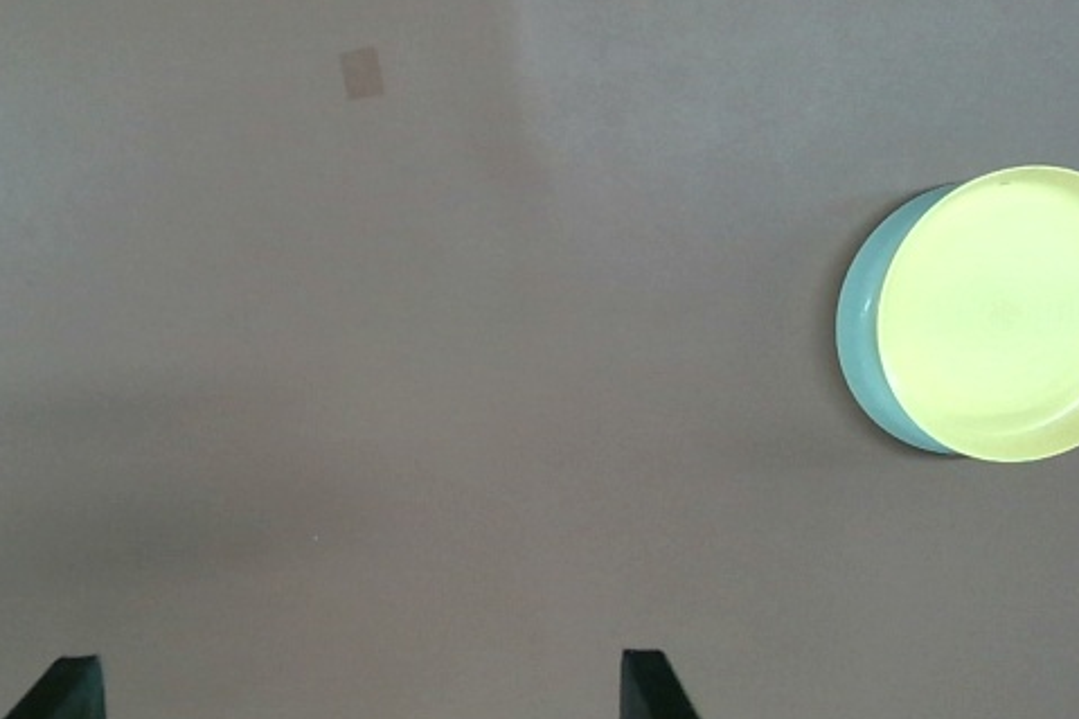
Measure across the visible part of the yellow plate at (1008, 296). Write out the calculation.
Physical size ≈ 18.4 cm
Opposite edges: (1005, 172), (1005, 460)
Apparent size = 460 − 172 = 288 px
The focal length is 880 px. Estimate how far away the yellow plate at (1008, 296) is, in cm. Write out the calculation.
Distance = focal length × physical size / apparent size = 880 × 18.4 / 288 = 56.2 cm
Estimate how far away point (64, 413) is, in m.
0.574
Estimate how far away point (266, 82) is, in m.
0.546
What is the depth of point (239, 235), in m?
0.559
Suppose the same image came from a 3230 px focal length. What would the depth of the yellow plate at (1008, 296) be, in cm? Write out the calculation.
Distance = focal length × physical size / apparent size = 3230 × 18.4 / 288 = 206.4 cm
